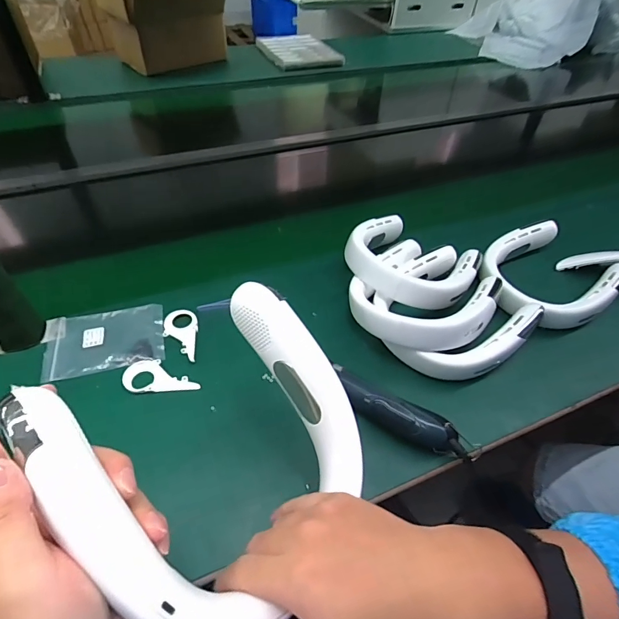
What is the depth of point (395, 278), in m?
0.585
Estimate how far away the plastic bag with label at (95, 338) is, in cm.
54.3
